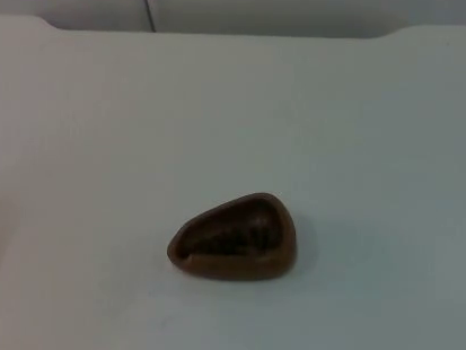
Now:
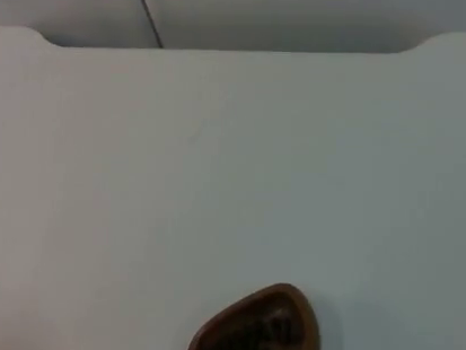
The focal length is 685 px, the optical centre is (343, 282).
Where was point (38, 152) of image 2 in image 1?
[34, 104]
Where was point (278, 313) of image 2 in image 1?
[256, 222]
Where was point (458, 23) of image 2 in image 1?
[427, 17]
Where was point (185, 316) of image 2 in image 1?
[166, 227]
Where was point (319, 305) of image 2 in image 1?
[297, 219]
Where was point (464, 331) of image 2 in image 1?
[434, 239]
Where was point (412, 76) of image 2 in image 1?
[386, 55]
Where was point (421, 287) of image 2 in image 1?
[393, 206]
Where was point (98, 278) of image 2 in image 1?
[83, 197]
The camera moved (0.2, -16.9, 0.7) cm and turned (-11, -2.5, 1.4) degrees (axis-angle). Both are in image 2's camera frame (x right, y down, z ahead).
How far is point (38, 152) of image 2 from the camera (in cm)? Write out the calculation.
Same point in image 1: (34, 104)
Lens distortion: small
With the camera's turn undone = (34, 104) rotated by (11, 2.5, -1.4) degrees = (43, -33)
Disparity in y = -33 - 152 = -185 px
Pixels from centre = -33 - 282 = -315 px
Depth = (focal length * move down - pixels from centre * move ahead) / disparity = (685 * (-16.9) - (-315) * 0.7) / (-185) = (-11576.5 - (-220.5)) / (-185) = -11356 / (-185) = 61.4 cm
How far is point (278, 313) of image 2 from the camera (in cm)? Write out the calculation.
Same point in image 1: (256, 222)
Lens distortion: small
With the camera's turn undone = (256, 222) rotated by (11, 2.5, -1.4) degrees = (281, 88)
Disparity in y = 88 - 313 = -225 px
Pixels from centre = 88 - 282 = -194 px
Depth = (focal length * move down - pixels from centre * move ahead) / disparity = (685 * (-16.9) - (-194) * 0.7) / (-225) = (-11576.5 - (-135.8)) / (-225) = -11440.7 / (-225) = 50.8 cm
